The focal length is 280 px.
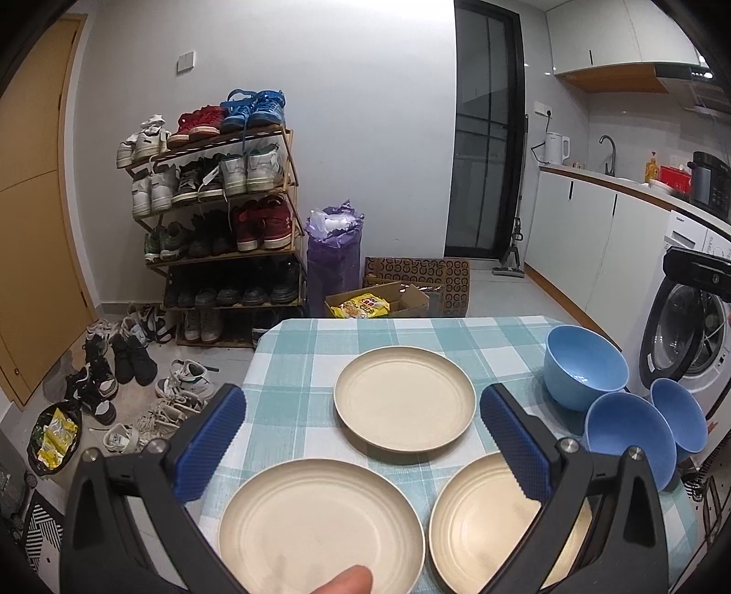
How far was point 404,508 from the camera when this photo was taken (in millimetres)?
223

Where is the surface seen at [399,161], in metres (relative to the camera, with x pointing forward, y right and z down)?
(1.039, 0.149, -0.584)

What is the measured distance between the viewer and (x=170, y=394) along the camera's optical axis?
2.643ft

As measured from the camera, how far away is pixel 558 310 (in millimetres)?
1493

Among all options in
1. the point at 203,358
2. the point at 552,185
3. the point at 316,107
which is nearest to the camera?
the point at 316,107

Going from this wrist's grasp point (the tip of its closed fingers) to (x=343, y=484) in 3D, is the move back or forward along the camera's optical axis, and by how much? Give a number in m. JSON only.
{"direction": "forward", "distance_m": 0.127}

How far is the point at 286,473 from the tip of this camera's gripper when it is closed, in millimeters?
213

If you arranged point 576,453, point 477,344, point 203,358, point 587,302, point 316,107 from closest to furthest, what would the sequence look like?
point 576,453 → point 477,344 → point 316,107 → point 203,358 → point 587,302

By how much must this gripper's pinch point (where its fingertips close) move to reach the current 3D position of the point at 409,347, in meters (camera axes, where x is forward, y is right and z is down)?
(0.316, 0.074, 0.036)

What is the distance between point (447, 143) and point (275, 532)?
4.212 ft

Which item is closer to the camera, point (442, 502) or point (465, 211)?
point (442, 502)

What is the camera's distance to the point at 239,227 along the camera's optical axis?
883mm

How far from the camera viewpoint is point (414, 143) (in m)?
1.002

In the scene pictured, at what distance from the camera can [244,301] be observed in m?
1.011

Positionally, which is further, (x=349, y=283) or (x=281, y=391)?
(x=349, y=283)

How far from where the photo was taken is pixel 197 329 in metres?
1.131

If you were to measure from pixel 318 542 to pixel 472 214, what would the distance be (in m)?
2.018

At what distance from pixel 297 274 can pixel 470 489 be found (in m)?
0.970

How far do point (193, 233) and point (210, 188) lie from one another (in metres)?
0.271

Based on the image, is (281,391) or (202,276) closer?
(281,391)

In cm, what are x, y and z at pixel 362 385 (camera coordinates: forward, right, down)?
(39.7, -0.1, 11.9)

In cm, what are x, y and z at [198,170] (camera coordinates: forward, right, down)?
(81.0, -59.7, -48.4)

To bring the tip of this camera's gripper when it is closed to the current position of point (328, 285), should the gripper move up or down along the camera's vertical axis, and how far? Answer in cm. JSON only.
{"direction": "up", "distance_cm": 9.5}

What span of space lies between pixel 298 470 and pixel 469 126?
2.004 m

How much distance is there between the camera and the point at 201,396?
2.489 feet

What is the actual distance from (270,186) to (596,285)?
1693 mm

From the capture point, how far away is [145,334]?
108.2 centimetres
